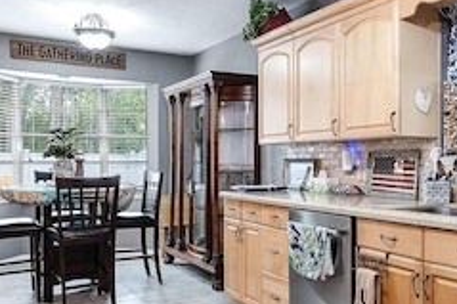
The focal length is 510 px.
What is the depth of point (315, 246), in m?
2.86
